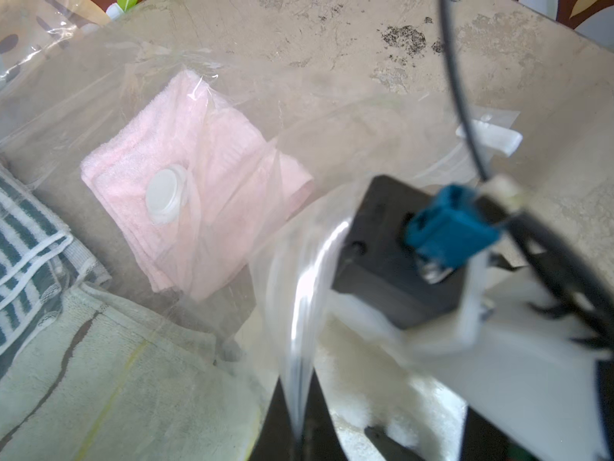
The pink towel at (221,160) has a depth from the camera of 25.0 centimetres.
The distance from the camera to pixel (169,208) is 23.1 centimetres.
A string stretched from the pink towel at (221,160) to the vacuum bag at (113,79) would measure 22.7 centimetres.
For the vacuum bag at (113,79) versus pixel (96,342), closer to the camera is pixel (96,342).
As far as I can tell, pixel (124,75) is 33.2 centimetres from the camera.
The depth of pixel (151,351) is 20.6 centimetres.
Along the camera's viewing axis, pixel (265,92) is 31.8 centimetres out.
